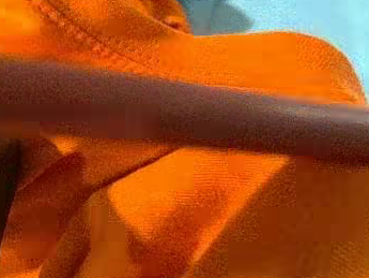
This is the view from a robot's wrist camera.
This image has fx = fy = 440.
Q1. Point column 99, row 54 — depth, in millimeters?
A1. 100 millimeters

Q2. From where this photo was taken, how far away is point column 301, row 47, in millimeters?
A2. 99 millimeters

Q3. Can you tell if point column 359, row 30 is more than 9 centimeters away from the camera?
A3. Yes

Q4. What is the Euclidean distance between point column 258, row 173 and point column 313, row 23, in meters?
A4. 0.172 meters

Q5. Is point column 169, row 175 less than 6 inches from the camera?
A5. Yes

